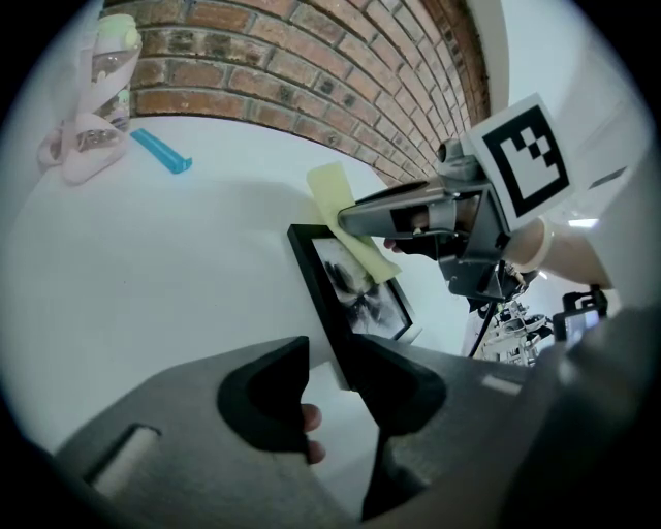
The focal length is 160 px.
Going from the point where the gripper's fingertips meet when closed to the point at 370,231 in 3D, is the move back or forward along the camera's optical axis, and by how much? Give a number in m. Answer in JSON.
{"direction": "forward", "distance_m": 0.027}

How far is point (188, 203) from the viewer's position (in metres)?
0.108

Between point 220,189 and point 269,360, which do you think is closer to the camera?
point 269,360

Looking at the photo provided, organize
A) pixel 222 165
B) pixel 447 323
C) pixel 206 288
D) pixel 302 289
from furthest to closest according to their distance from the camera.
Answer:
pixel 447 323 > pixel 222 165 > pixel 302 289 > pixel 206 288

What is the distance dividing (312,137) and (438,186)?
41.8cm

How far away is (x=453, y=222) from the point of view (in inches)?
3.80

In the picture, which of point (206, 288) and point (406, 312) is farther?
point (406, 312)

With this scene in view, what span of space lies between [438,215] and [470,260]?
0.040 metres

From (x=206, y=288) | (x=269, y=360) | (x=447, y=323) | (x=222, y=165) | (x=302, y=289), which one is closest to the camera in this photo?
(x=269, y=360)

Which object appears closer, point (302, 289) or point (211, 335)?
point (211, 335)

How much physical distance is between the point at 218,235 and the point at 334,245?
0.361ft

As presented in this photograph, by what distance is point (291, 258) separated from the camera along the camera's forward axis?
0.451 feet

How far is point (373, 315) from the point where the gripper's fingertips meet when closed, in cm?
4.5

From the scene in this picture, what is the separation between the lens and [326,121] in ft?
1.111

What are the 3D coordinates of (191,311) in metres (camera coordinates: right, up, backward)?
(-0.086, -0.031, -0.076)

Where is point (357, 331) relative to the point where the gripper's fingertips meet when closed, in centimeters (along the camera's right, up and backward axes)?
(1.5, -0.5, -1.3)

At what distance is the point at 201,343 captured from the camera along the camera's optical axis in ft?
0.232

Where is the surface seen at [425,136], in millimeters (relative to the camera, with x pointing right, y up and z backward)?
(419, 553, -516)

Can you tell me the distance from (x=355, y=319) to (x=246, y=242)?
11.4cm

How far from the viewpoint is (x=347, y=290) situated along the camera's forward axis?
0.462 feet

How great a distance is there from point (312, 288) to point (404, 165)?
31.80 inches

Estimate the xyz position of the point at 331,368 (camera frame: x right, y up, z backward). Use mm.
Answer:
(1, -79, -103)

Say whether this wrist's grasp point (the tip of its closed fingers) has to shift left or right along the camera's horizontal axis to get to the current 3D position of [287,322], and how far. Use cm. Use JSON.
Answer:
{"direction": "left", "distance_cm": 3.8}

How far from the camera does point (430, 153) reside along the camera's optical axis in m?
0.631

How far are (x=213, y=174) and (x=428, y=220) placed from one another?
221 mm

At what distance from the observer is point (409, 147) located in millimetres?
544

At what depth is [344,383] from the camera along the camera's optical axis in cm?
10.0
